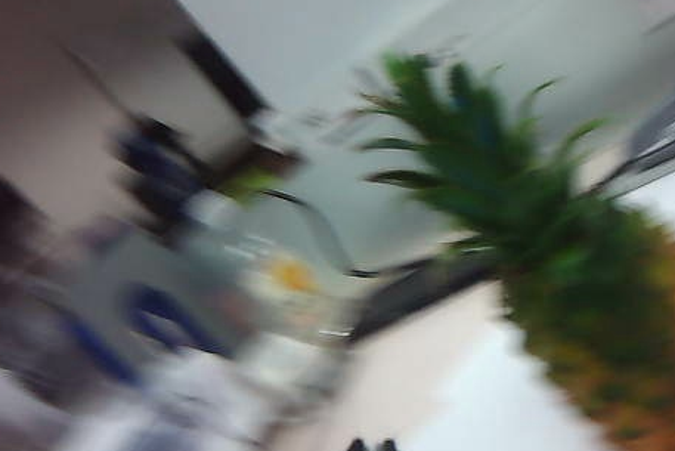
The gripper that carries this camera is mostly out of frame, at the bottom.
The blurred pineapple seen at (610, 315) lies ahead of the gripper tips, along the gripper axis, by 142 mm.
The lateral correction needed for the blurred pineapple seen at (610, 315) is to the right.
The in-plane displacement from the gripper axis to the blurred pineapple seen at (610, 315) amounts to 77 mm to the right and 103 mm down.
